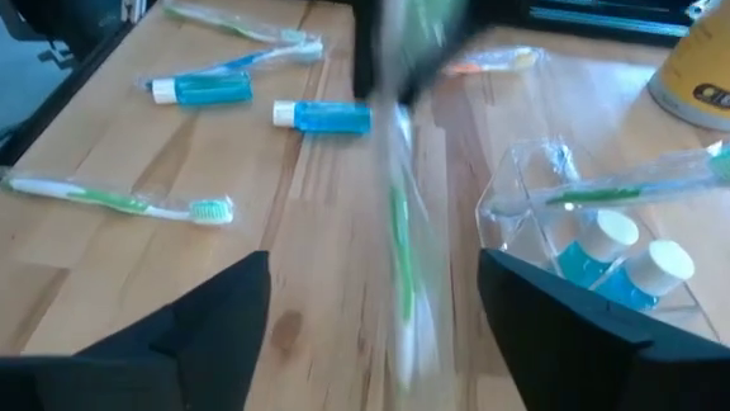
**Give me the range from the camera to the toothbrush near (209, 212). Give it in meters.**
0.303 meters

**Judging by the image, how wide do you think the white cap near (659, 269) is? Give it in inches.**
1.2 inches

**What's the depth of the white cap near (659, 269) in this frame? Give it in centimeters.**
20.4 centimeters

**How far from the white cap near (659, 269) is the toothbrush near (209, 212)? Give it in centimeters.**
27.8 centimeters

